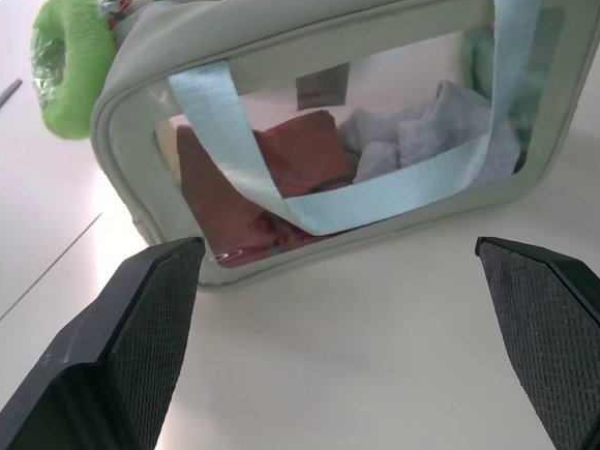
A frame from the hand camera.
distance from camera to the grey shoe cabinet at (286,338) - Not in the image
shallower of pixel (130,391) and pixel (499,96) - Pixel (130,391)
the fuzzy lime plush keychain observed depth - 17.9 centimeters
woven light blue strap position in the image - (332,210)
